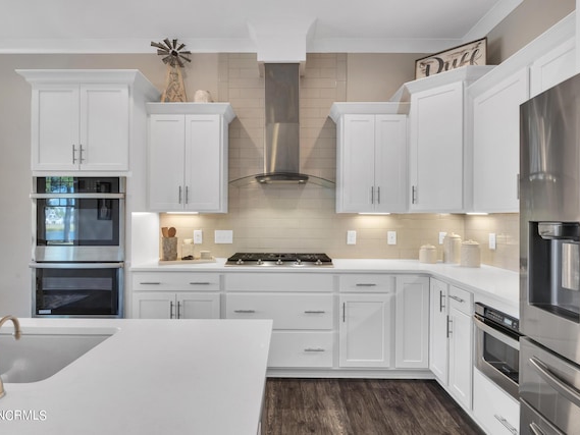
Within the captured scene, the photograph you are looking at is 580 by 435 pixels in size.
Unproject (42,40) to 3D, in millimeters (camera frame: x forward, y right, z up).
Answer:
(3301, -2347, 1679)

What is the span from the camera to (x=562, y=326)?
1.14m

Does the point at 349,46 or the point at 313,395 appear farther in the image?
the point at 349,46

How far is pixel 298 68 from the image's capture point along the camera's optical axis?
3.18m

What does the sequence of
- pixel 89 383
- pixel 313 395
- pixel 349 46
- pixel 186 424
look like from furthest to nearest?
1. pixel 349 46
2. pixel 313 395
3. pixel 89 383
4. pixel 186 424

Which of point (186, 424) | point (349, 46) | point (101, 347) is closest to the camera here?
point (186, 424)

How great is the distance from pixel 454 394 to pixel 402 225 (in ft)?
4.96

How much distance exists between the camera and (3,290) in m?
3.28

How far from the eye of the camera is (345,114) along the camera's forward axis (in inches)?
123

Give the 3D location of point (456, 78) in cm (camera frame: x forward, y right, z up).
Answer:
(273, 126, 105)

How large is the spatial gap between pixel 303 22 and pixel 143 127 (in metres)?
1.63

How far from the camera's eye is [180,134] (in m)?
3.04

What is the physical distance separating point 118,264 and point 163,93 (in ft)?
5.12

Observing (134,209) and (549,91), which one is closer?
(549,91)

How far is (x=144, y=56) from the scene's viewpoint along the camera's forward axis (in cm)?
338

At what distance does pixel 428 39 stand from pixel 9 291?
15.1ft

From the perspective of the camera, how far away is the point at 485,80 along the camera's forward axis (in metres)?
2.48

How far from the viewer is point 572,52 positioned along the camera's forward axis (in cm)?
177

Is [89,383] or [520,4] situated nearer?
[89,383]

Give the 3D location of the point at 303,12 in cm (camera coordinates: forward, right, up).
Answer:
(293, 11, 169)

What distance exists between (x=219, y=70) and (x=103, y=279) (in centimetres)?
217

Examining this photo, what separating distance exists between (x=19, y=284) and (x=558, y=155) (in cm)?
411

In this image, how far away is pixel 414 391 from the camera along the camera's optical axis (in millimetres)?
2724
